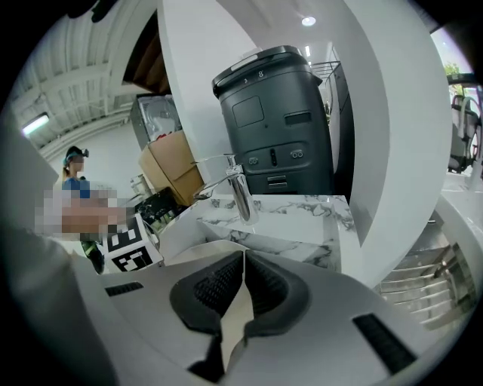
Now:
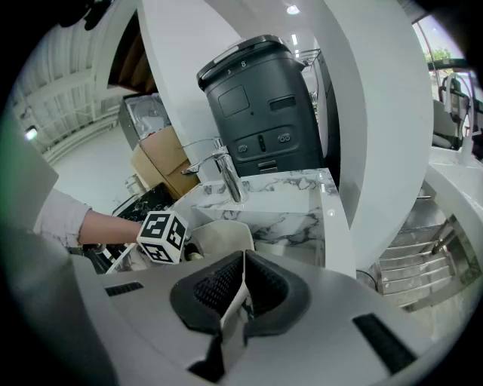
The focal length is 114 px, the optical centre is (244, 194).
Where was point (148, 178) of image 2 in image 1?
[154, 180]
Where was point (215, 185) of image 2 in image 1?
[223, 200]
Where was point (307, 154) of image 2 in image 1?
[318, 173]
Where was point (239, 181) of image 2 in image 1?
[250, 199]
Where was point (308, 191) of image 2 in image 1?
[322, 218]
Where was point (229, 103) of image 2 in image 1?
[243, 113]
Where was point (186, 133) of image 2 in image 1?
[196, 140]
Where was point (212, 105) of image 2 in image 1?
[225, 113]
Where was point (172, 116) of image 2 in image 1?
[183, 120]
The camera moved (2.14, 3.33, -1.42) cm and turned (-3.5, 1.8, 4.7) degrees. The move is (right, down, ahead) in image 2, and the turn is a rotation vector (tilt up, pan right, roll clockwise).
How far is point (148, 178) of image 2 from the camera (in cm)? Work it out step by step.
Same point in image 1: (154, 180)
Lens distortion: too large to triangulate
Depth by eye ~ 74.7 cm
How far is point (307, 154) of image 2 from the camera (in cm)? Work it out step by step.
Same point in image 1: (318, 173)
Lens distortion: too large to triangulate
Depth by eye ~ 52.5 cm
